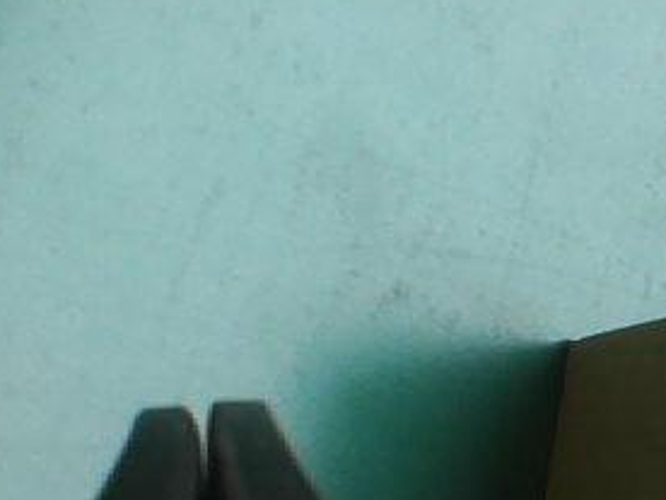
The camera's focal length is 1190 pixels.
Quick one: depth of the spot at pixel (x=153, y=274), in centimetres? Its depth is about 28.1 centimetres.
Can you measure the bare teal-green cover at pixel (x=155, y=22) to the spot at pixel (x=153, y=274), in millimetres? Roughly 64 millimetres.
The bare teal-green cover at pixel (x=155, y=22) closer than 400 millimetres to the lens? Yes
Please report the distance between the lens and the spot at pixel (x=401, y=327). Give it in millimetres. About 319 millimetres from the camera.
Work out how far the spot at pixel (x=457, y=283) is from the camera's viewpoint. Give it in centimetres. Depth: 33.2 centimetres.
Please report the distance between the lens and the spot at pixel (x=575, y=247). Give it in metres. Estimated at 0.359 metres.
